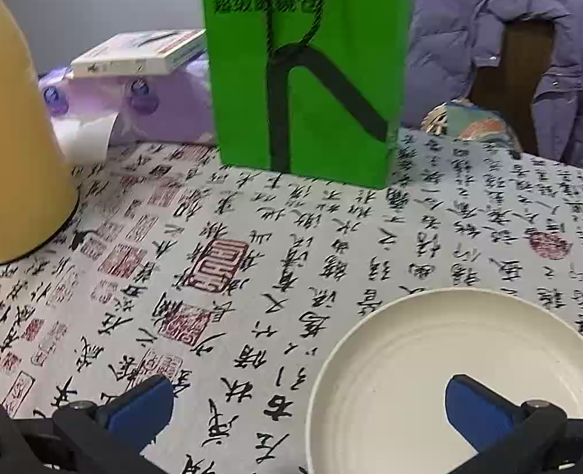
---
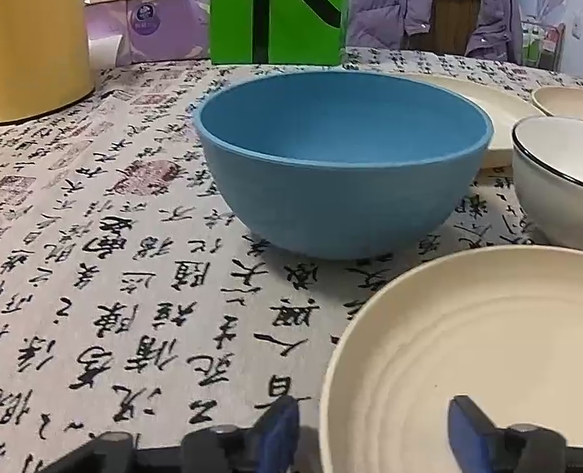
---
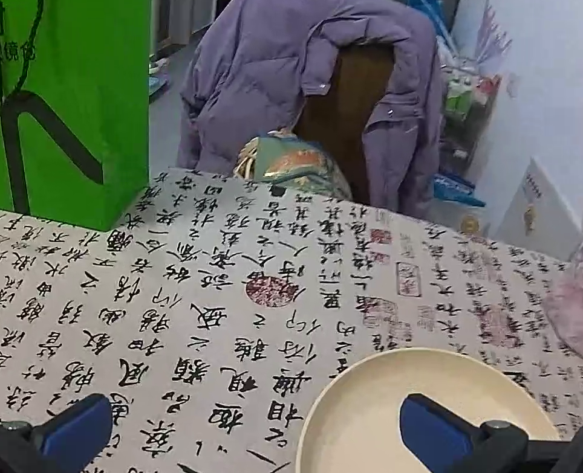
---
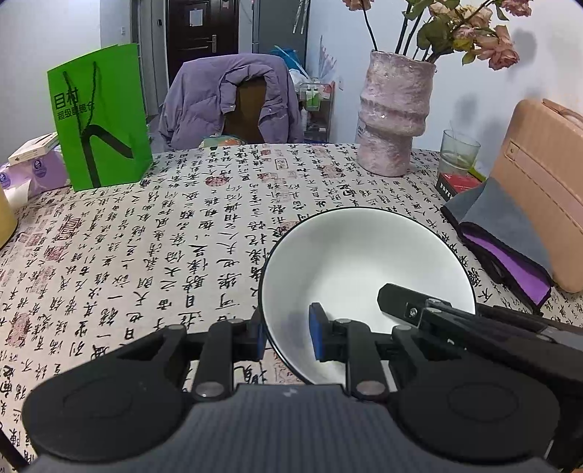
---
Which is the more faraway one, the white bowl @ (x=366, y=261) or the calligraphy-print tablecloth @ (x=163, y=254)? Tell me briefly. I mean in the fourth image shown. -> The calligraphy-print tablecloth, I'd say.
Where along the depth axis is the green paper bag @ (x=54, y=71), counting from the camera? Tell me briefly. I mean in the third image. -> Somewhere near 0.320 m.
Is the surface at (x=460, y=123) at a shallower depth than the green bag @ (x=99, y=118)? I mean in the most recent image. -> no
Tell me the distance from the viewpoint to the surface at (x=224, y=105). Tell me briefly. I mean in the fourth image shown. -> Maybe 1.013 m.
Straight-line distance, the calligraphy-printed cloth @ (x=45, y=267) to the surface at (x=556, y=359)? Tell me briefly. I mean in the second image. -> Best guess: 0.269 m.
